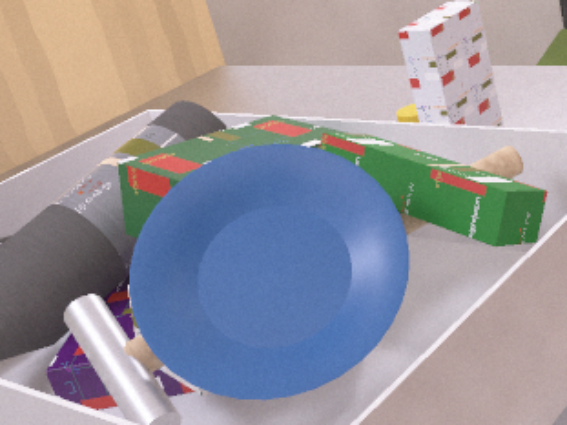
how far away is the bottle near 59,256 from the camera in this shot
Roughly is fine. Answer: 34 inches
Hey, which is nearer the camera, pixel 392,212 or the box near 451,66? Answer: pixel 392,212
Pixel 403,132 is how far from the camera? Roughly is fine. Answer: 35 inches
